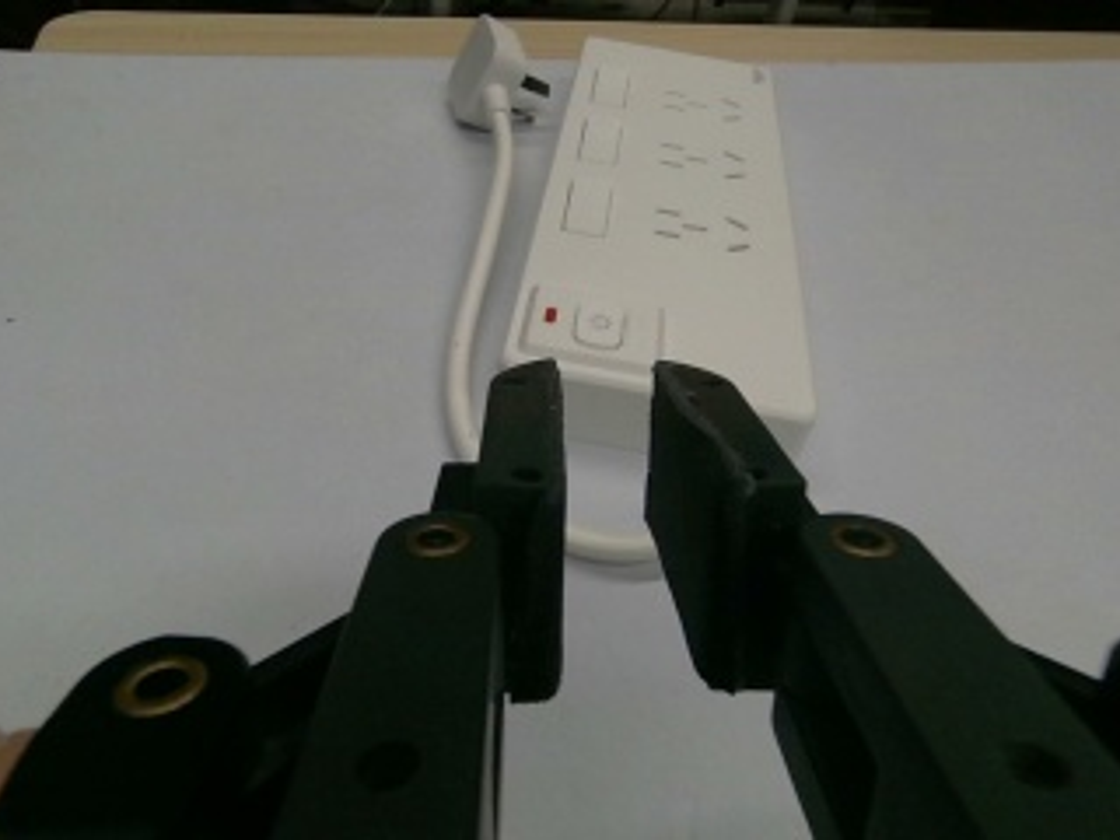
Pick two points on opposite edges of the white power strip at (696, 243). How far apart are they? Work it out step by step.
Physical size ≈ 8.7 cm
Endpoints: (533, 243), (792, 243)
Size in the image = 792 - 533 = 259 px
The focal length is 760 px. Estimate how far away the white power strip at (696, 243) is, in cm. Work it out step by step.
Depth = focal length · physical size / size in the image = 760 · 8.7 / 259 = 25.5 cm
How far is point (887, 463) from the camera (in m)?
0.22
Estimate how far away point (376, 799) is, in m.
0.05
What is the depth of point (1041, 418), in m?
0.24
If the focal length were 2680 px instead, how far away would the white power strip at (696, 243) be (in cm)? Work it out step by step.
Depth = focal length · physical size / size in the image = 2680 · 8.7 / 259 = 90.0 cm
